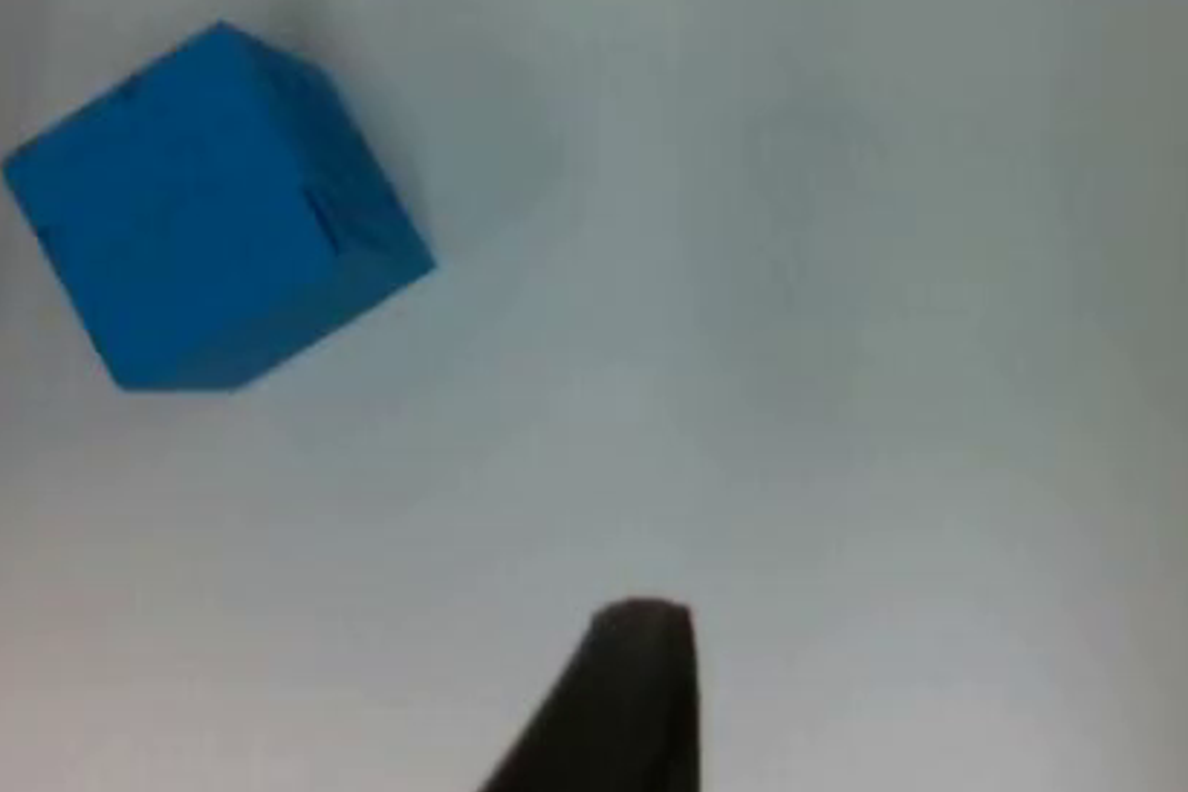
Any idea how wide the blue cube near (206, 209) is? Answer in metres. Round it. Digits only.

0.06

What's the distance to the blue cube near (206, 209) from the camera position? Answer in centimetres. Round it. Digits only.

32

